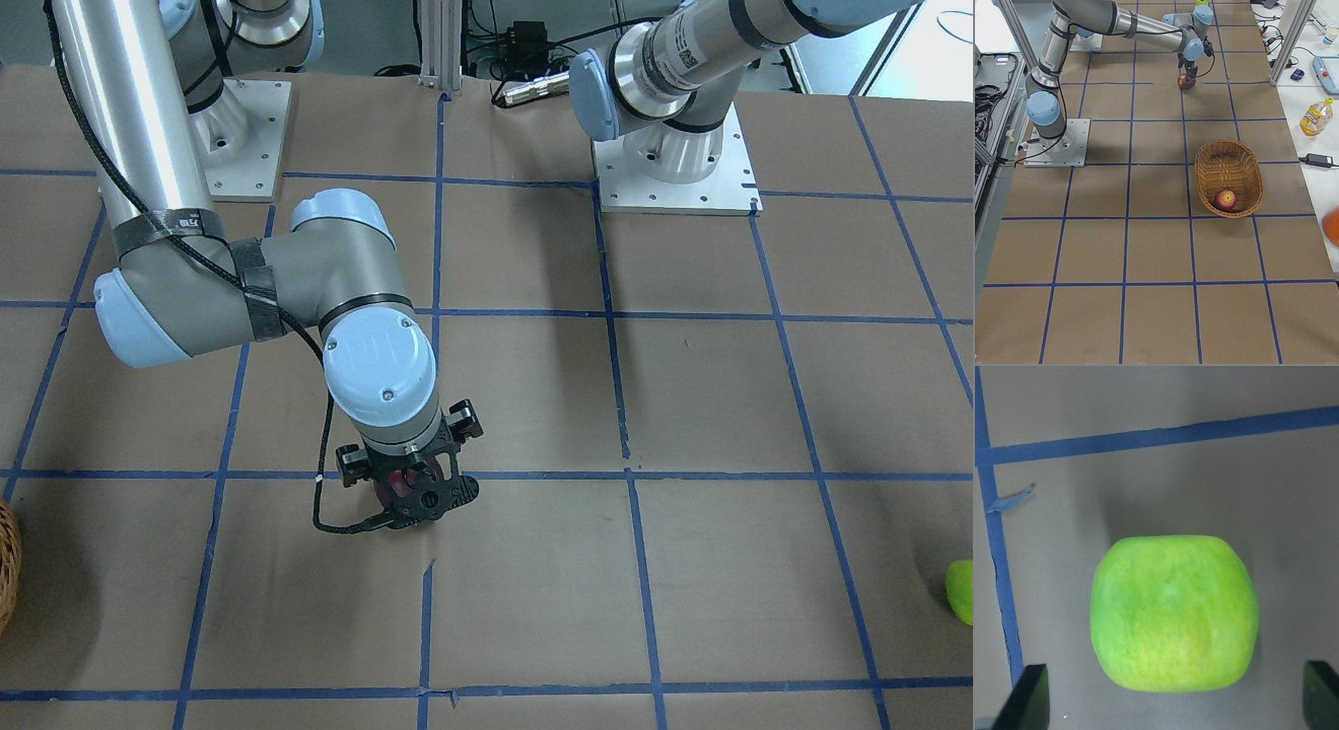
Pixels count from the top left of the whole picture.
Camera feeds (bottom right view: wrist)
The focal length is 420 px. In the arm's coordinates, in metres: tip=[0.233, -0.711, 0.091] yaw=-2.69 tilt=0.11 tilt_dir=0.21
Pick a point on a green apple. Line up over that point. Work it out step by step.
Green apple: at (1173, 612)
Where the gripper would land: (1174, 656)
Error right in the image: about 0.000 m
Error up in the image: about 0.018 m
Image right, in the arm's axes = (cos(yaw), sin(yaw)) = (cos(-2.69), sin(-2.69)) = (-0.900, -0.436)
Image up, in the arm's axes = (-sin(yaw), cos(yaw)) = (0.436, -0.900)
Move = error right * image right + error up * image up = 0.000 * (-0.900, -0.436) + 0.018 * (0.436, -0.900) = (0.008, -0.016) m
New position = tip + move = (0.233, -0.711) + (0.008, -0.016) = (0.241, -0.727) m
Length of the move = sqrt(0.008^2 + (-0.016)^2) = 0.018 m
Lined up before the move (within 0.02 m)? 0.018 < 0.02, so yes
